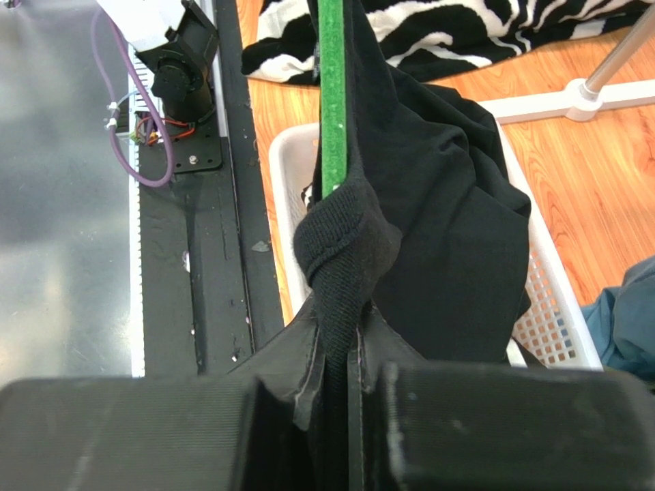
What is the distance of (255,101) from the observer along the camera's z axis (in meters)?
0.629

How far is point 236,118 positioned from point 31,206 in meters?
0.284

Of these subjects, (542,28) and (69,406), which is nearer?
(69,406)

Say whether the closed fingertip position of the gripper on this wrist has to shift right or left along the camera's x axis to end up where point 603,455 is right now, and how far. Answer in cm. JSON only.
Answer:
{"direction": "right", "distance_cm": 1.6}

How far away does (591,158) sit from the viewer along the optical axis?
2.004 feet

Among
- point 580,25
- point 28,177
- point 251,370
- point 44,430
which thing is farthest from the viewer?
point 580,25

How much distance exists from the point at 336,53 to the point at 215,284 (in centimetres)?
43.8

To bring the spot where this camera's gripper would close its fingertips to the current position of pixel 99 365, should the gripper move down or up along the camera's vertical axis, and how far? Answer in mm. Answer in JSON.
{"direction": "down", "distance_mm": 113}

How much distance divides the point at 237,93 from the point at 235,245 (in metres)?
0.247

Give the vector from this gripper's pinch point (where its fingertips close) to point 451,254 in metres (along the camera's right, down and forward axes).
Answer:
(0.104, -0.009, 0.227)

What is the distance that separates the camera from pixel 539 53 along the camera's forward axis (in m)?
0.686

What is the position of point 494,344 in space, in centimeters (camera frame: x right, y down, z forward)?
(14.5, 8.6, 37.8)

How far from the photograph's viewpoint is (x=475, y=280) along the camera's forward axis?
1.239 feet

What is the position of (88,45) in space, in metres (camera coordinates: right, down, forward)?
(-0.355, -0.298, 0.656)

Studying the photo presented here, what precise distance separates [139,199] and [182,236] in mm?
79

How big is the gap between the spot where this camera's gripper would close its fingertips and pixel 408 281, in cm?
22.0

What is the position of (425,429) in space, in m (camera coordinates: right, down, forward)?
(0.007, 0.013, 0.031)

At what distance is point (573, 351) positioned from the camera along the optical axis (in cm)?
41.1

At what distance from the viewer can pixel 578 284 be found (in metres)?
0.536

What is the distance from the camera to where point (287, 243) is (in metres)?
0.430

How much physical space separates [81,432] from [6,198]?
0.650m

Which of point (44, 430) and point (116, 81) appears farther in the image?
point (116, 81)

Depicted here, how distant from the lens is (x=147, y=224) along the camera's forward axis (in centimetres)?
54.4

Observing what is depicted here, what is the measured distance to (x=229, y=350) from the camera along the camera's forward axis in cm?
49.2

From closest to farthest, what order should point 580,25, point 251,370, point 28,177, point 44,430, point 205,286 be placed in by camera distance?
1. point 44,430
2. point 251,370
3. point 205,286
4. point 28,177
5. point 580,25

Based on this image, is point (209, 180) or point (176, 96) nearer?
point (176, 96)

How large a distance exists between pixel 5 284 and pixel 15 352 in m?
0.083
